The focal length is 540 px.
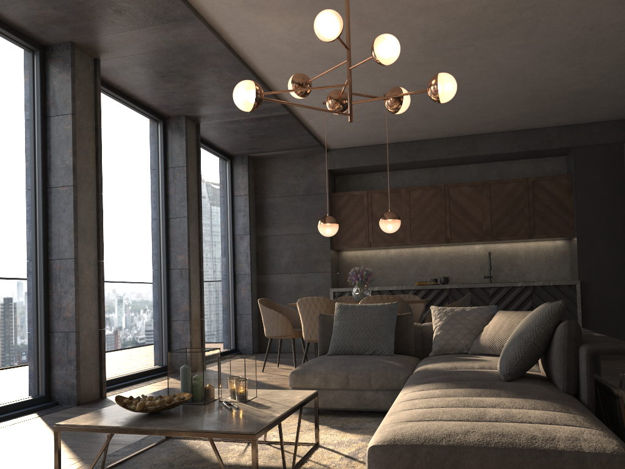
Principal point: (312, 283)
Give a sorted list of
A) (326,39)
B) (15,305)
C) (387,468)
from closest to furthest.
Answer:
(387,468)
(326,39)
(15,305)

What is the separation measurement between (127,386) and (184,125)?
3.05 m

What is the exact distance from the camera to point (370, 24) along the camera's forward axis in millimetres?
4430

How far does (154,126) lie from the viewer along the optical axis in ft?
20.4

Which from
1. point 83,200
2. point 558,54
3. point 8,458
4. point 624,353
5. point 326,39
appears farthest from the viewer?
point 558,54

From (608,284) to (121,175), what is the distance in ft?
20.2

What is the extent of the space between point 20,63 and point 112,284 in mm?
2085

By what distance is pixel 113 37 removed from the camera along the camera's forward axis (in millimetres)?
4427

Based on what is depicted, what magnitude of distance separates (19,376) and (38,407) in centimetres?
28

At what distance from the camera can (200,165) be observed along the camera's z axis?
21.8 feet

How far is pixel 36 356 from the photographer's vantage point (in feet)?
14.4

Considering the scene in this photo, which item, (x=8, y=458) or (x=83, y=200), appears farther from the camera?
(x=83, y=200)

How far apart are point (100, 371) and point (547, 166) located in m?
6.55

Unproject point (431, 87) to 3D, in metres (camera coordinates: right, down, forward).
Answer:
(0.77, -1.28, 3.51)

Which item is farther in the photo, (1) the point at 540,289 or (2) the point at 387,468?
(1) the point at 540,289

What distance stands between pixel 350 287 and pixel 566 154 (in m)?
3.66

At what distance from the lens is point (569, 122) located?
7161 millimetres

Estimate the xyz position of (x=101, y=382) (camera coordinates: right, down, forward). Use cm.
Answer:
(-185, 86, 472)

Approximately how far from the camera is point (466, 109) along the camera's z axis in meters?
6.55

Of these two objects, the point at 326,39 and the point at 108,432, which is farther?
the point at 326,39

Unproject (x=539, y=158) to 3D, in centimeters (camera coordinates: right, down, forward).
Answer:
(330, -182, 781)

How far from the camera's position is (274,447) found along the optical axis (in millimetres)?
2947

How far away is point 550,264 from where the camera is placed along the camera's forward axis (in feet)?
25.4
